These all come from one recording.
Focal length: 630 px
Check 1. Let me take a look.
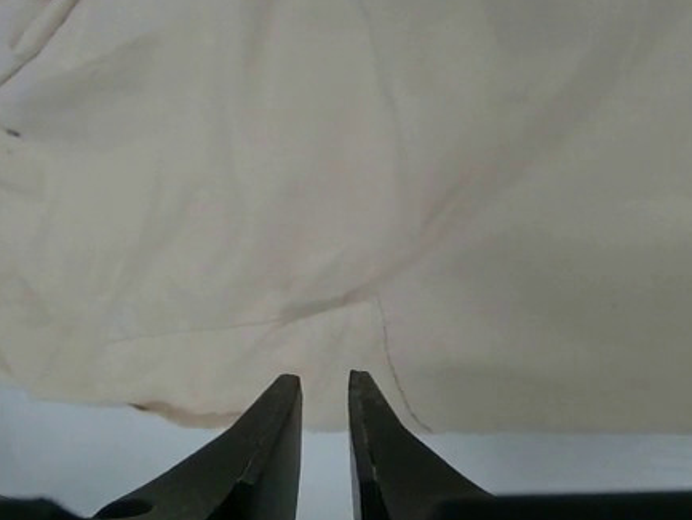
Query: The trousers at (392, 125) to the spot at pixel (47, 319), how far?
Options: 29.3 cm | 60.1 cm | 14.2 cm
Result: 29.3 cm
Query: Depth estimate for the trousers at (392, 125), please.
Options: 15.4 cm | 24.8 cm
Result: 24.8 cm
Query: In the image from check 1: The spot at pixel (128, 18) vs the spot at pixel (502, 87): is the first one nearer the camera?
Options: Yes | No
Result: No
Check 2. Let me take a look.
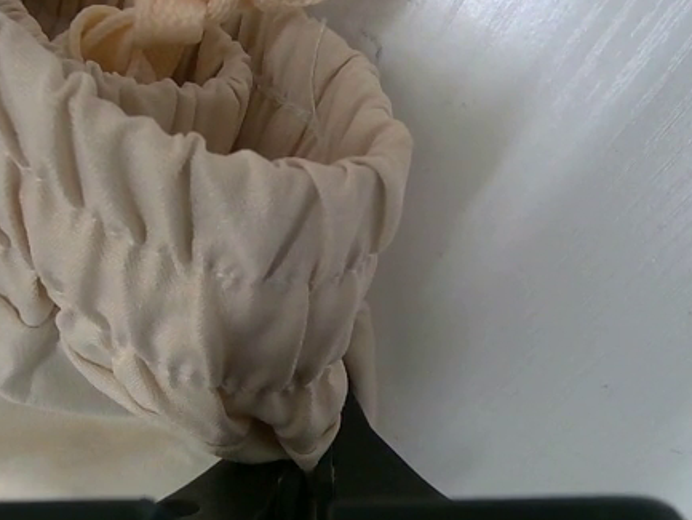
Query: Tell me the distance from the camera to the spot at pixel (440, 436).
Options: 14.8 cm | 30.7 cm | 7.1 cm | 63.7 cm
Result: 14.8 cm
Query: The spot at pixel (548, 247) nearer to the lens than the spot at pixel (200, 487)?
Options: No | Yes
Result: No
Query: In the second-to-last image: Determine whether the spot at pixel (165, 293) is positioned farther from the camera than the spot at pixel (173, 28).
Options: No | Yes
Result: Yes
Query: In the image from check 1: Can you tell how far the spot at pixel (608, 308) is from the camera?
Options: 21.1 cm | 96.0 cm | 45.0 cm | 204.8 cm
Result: 21.1 cm
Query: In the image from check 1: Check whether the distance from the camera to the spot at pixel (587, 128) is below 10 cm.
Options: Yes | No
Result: No
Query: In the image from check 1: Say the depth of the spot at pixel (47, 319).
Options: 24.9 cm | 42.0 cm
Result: 42.0 cm
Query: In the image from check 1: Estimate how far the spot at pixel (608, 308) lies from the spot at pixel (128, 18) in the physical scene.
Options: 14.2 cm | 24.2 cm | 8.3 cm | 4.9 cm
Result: 24.2 cm
